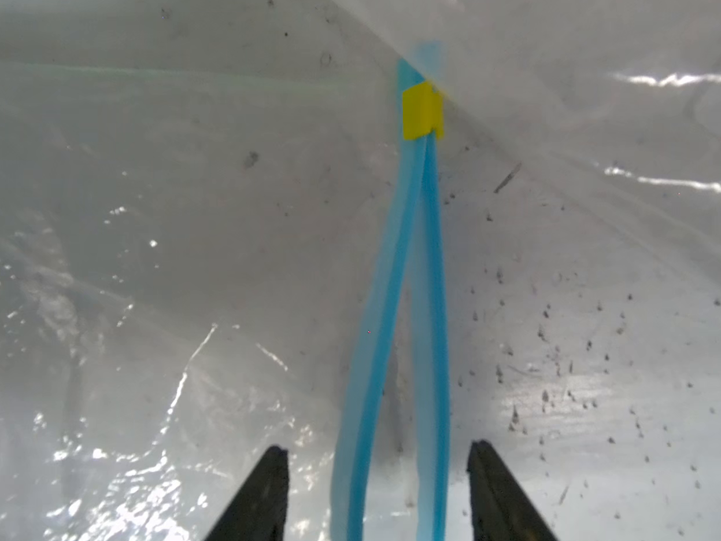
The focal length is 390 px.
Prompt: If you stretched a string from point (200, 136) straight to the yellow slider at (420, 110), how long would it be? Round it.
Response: roughly 7 cm

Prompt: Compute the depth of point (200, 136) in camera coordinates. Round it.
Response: roughly 13 cm

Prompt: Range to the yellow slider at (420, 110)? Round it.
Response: roughly 11 cm

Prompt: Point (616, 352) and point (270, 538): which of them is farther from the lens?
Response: point (616, 352)

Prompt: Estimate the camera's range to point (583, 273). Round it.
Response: roughly 12 cm

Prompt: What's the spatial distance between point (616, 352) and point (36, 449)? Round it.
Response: roughly 20 cm

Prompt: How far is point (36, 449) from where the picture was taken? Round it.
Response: roughly 15 cm

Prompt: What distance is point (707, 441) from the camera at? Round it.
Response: roughly 12 cm

